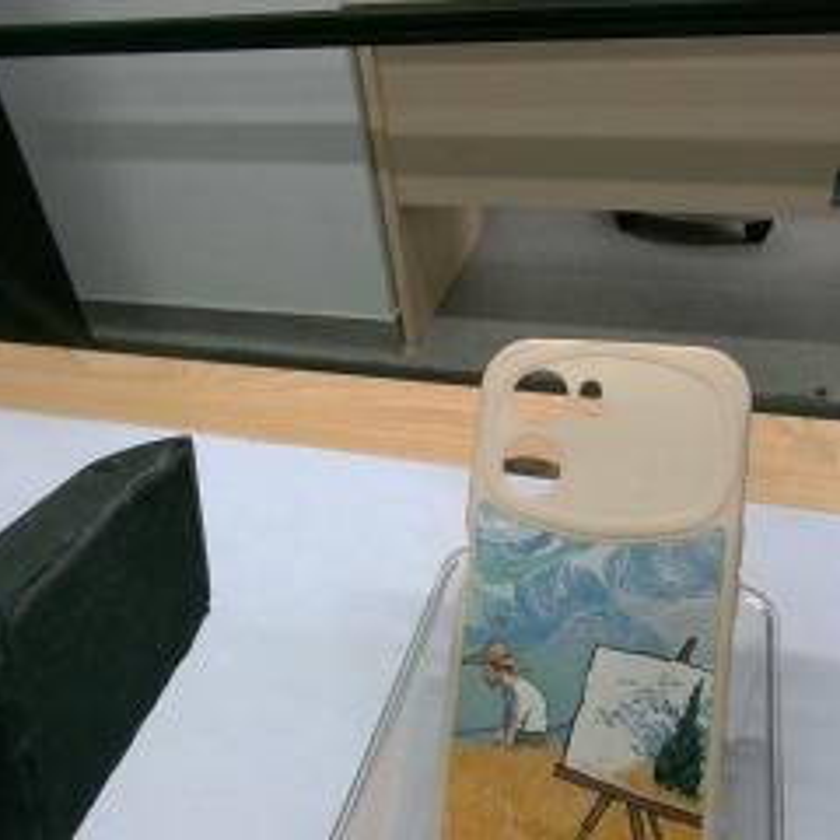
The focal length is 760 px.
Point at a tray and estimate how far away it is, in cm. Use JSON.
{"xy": [376, 806], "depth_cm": 25.3}
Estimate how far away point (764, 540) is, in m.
0.333
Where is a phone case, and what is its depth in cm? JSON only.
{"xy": [614, 439], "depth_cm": 22.6}
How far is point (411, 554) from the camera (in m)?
0.342
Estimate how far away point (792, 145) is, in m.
1.220
